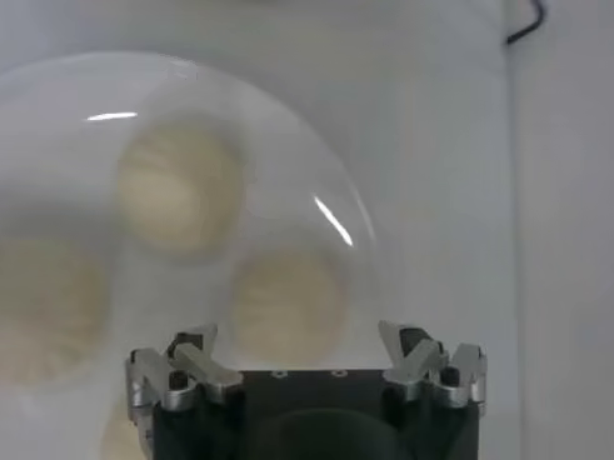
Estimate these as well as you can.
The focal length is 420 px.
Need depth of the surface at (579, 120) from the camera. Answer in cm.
36.7 cm.
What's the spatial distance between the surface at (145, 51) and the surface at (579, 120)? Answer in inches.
13.9 in.
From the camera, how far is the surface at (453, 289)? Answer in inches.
13.9 in.
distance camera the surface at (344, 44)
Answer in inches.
13.3 in.
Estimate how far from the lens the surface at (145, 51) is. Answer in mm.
267 mm.
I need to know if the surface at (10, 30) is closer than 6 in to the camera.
No.
